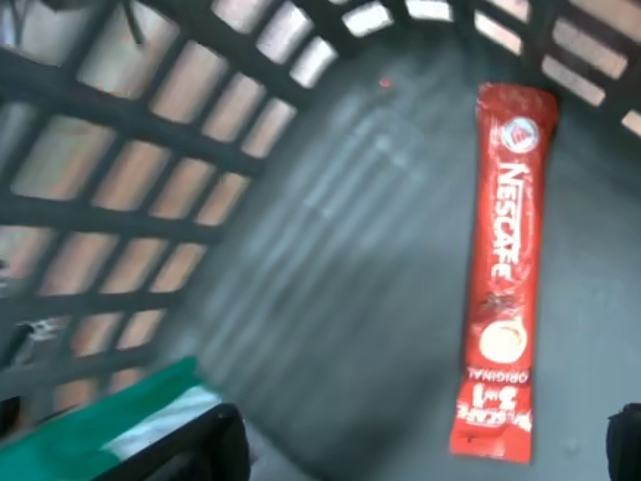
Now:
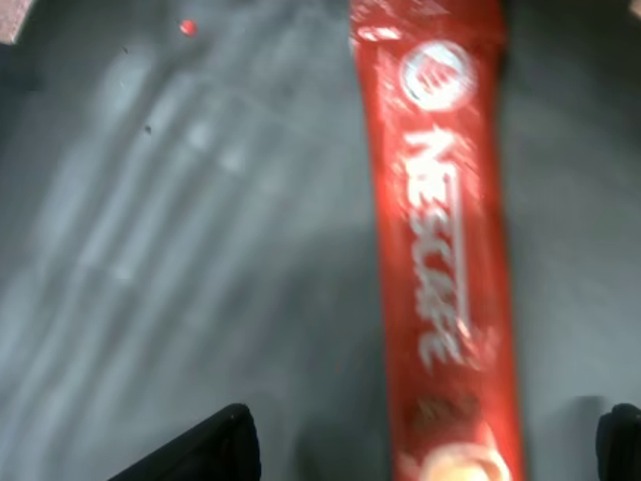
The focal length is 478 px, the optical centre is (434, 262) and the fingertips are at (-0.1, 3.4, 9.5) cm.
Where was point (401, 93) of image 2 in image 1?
[500, 139]
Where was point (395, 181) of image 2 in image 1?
[490, 184]
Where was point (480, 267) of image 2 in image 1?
[527, 234]
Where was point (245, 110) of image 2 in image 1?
[410, 135]
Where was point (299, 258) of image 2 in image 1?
[429, 217]
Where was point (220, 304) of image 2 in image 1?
[380, 237]
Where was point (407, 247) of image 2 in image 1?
[491, 218]
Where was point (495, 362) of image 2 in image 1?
[527, 284]
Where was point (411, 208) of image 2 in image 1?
[497, 199]
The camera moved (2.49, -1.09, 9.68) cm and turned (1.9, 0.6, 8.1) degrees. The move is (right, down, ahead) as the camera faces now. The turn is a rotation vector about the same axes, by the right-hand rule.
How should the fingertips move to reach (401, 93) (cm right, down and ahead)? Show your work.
In image 1: (500, 139)
Lens distortion: small
Corrected for the turn = (500, 139) rotated by (-1.9, -0.6, -8.1) degrees = (478, 148)
Disparity in x = 478 - 401 = 77 px
Pixels from centre = 478 - 434 = 44 px
Depth = (focal length * move right - pixels from centre * move ahead) / disparity = (478 * 2.49 - 44 * 9.68) / 77 = (1190.22 - 425.92) / 77 = 764.3 / 77 = 9.9 cm
Right of the camera = (x - centre x) * depth / focal length = (401 - 434) * 9.9 / 478 = -0.7 cm
Down from the camera = (y - centre y) * depth / focal length = (93 - 262) * 9.9 / 478 = -3.5 cm
Offset = (right, down, depth) - fingertips = (-0.7, -3.5, 9.9) - (-0.1, 3.4, 9.5) = (-0.6, -6.9, 0.4) cm
Between the fingers? no
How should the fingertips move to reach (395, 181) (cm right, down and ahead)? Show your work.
In image 1: (490, 184)
Lens distortion: small
Corrected for the turn = (490, 184) rotated by (-1.9, -0.6, -8.1) degrees = (474, 194)
Disparity in x = 474 - 395 = 79 px
Pixels from centre = 474 - 434 = 40 px
Depth = (focal length * move right - pixels from centre * move ahead) / disparity = (478 * 2.49 - 40 * 9.68) / 79 = (1190.22 - 387.2) / 79 = 803.02 / 79 = 10.2 cm
Right of the camera = (x - centre x) * depth / focal length = (395 - 434) * 10.2 / 478 = -0.8 cm
Down from the camera = (y - centre y) * depth / focal length = (181 - 262) * 10.2 / 478 = -1.7 cm
Offset = (right, down, depth) - fingertips = (-0.8, -1.7, 10.2) - (-0.1, 3.4, 9.5) = (-0.7, -5.1, 0.7) cm
Between the fingers? no
